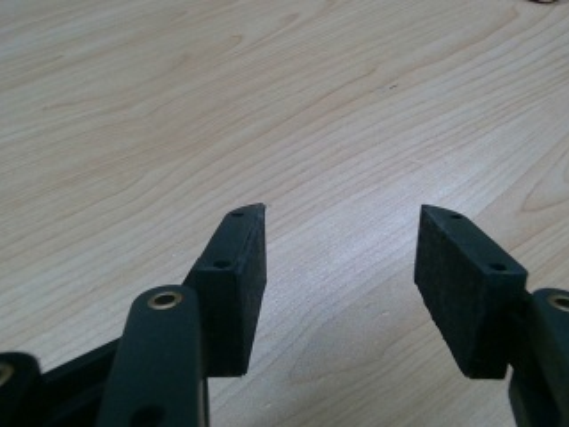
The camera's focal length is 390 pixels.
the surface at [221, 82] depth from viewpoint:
25.1 centimetres
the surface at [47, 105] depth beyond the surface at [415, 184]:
6.1 centimetres
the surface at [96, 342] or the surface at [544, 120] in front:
the surface at [96, 342]
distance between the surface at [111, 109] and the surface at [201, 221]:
11.1 centimetres
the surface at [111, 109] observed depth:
24.2 centimetres
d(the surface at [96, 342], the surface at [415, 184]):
15.6 centimetres
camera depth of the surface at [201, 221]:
18.6 centimetres
